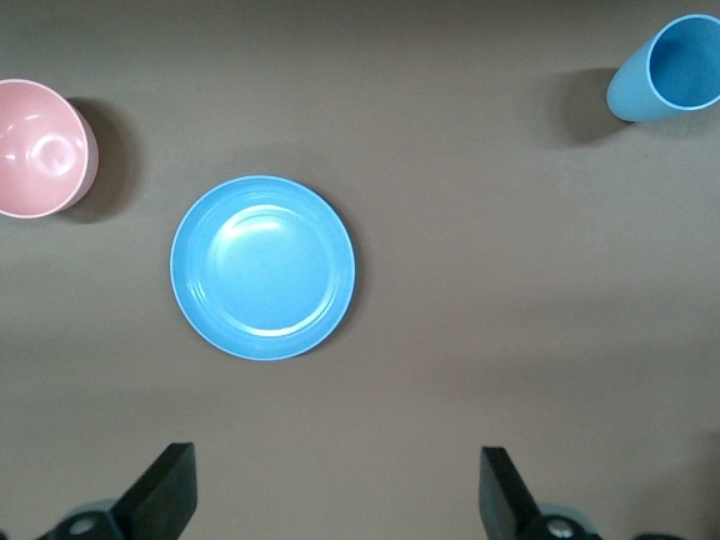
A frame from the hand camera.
blue plate pixel: x=261, y=268
point x=186, y=398 depth: 56.6 centimeters.
direct distance point x=496, y=141–point x=189, y=99: 33.7 centimeters.
